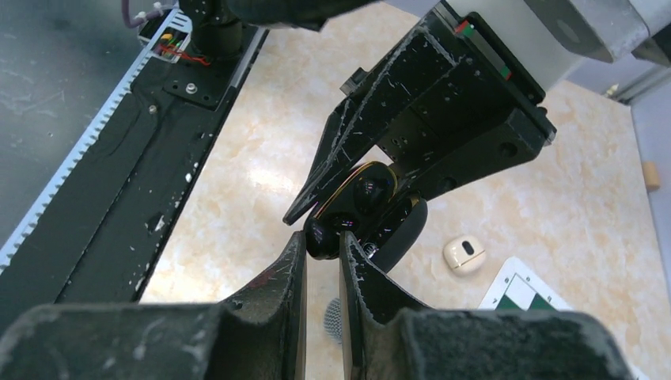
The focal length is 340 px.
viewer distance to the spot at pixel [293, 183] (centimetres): 43.3
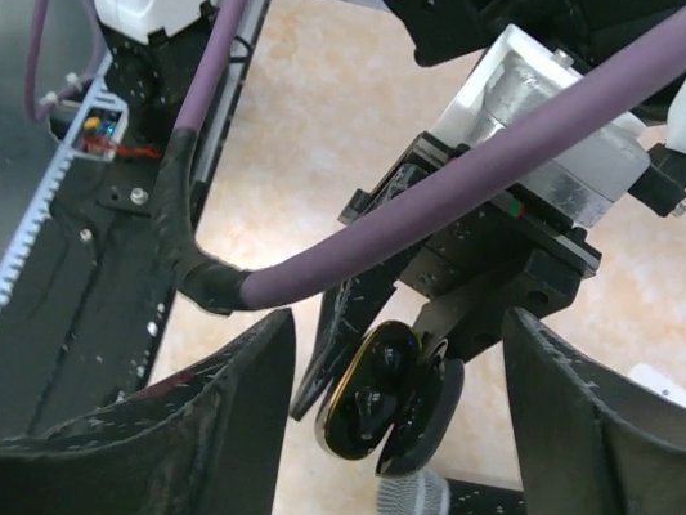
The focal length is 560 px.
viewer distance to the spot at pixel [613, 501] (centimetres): 7.2
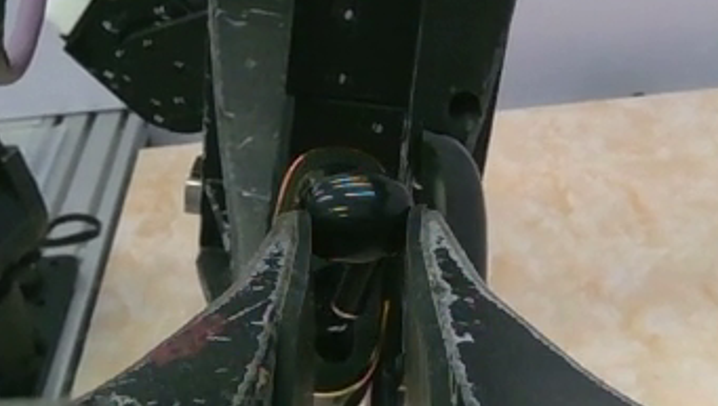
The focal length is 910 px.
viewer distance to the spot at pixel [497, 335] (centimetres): 9.5
